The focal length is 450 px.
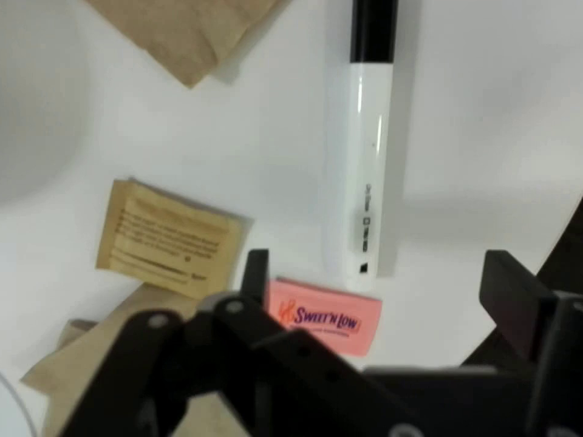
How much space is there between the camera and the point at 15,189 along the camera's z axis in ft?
0.667

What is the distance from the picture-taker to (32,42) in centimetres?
18.5

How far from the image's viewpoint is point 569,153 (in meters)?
0.213

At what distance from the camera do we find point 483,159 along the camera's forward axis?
8.29 inches

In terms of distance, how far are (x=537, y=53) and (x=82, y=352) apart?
254 mm

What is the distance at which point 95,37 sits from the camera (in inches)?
7.30

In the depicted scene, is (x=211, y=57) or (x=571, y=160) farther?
(x=571, y=160)

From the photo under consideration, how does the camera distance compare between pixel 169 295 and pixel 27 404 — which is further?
pixel 27 404

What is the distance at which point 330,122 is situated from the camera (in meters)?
0.201

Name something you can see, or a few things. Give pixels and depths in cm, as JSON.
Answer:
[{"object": "pink packet", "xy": [331, 313], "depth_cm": 22.8}]

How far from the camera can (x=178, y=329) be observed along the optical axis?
0.109 meters

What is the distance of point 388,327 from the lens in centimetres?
23.5

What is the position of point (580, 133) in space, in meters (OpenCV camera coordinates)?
(0.137, -0.040, 0.211)

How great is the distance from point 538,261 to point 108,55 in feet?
0.745

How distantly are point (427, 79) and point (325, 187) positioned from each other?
6.6cm

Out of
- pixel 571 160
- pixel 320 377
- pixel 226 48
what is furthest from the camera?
pixel 571 160

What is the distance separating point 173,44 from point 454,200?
14.6cm

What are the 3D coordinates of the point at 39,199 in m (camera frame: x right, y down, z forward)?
(-0.116, -0.008, 0.205)
